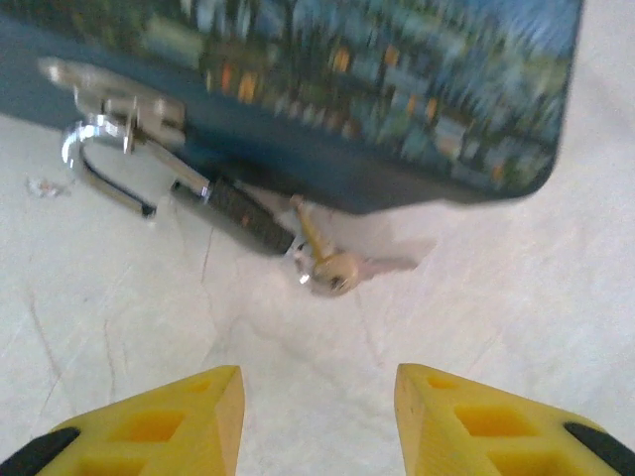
- Imagine arms parked at each side of the frame. Which arm, right or left, would need to stretch less to reach the metal hasp near 103,93?
- Left
- An instruction says 'move ___ from the metal hasp near 103,93 to reach the padlock near 238,213' in the camera's view. Which word would make it wrong, left or right?
- Left
- If this scene were split into depth-ordered layers for compositing, would the layer for the key near 319,255 sit below the layer for the metal hasp near 103,93?
- Yes
